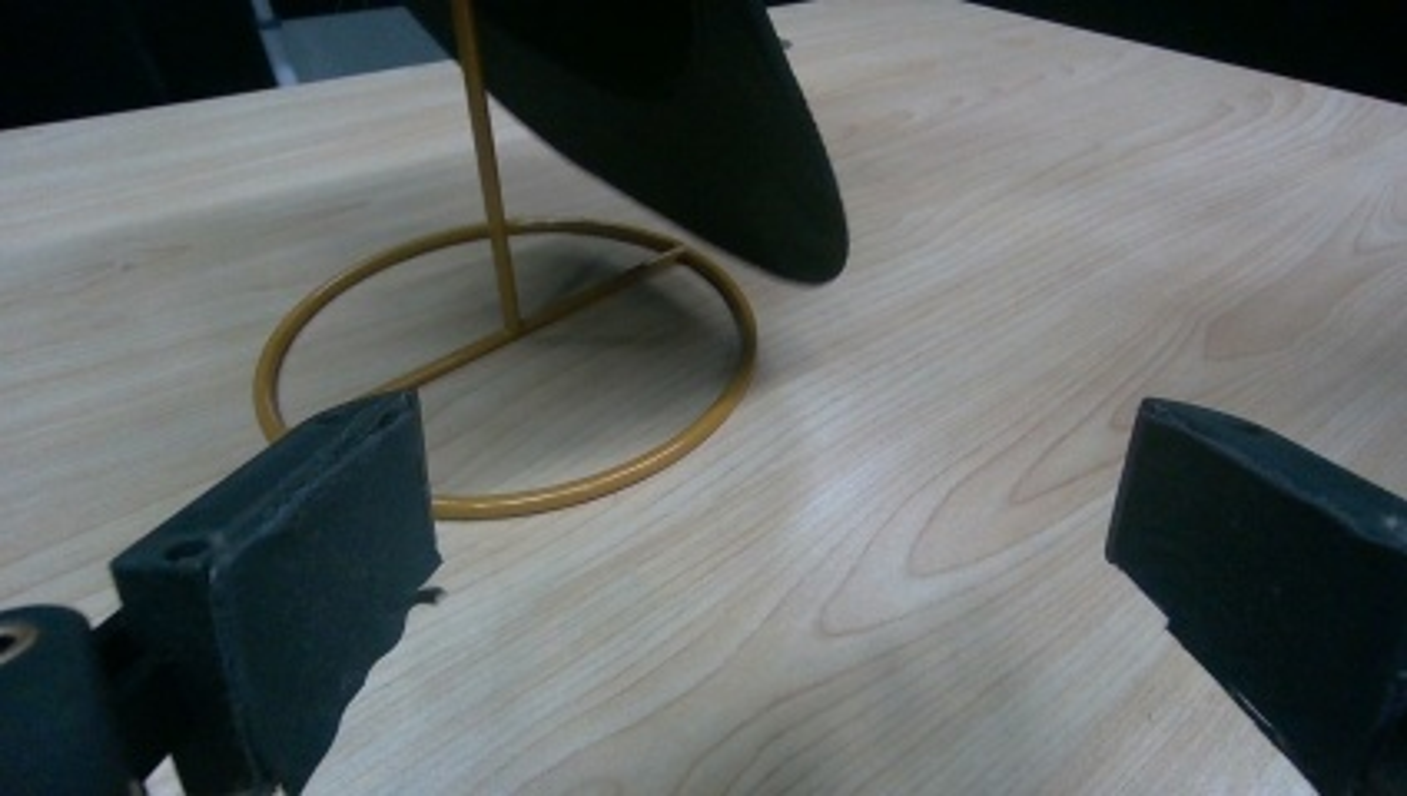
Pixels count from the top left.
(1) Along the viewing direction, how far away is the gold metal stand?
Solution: 11.4in
